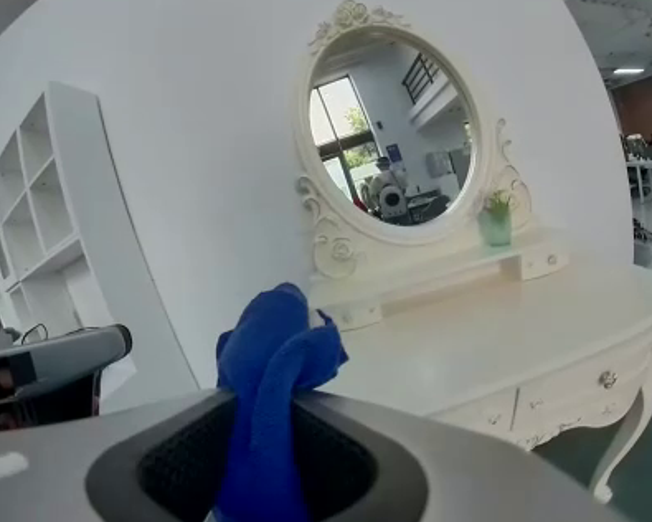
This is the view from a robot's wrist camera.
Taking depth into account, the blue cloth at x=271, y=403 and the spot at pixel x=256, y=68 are 89.0 cm apart.
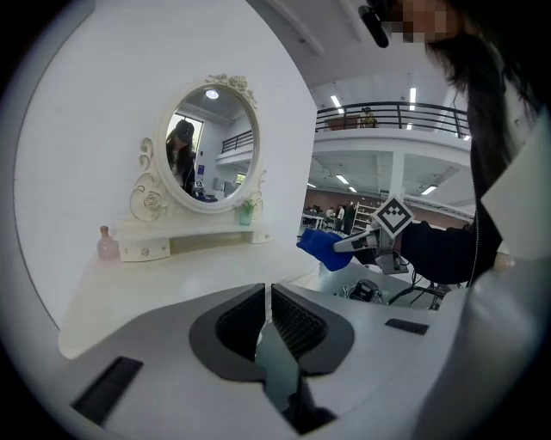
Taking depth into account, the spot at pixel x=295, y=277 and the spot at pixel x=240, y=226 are 35.8 cm apart.
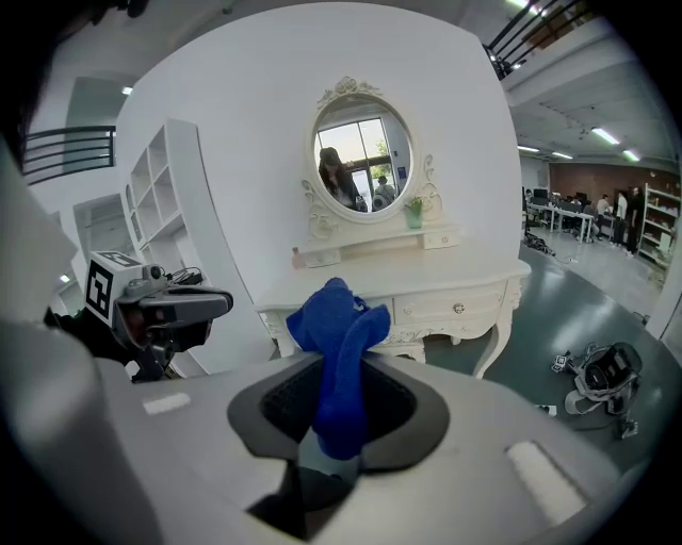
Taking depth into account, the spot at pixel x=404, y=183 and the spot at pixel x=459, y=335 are 69.4 cm apart.
